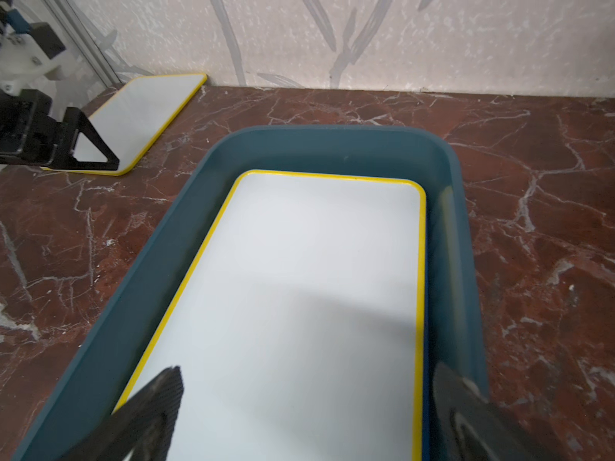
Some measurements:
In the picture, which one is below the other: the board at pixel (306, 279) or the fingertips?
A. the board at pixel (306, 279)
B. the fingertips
B
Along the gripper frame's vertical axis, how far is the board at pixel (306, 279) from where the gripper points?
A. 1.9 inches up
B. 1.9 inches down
B
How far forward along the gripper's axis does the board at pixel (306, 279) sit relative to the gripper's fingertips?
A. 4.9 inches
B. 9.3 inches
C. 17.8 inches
A
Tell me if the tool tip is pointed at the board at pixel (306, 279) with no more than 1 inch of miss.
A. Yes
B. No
B
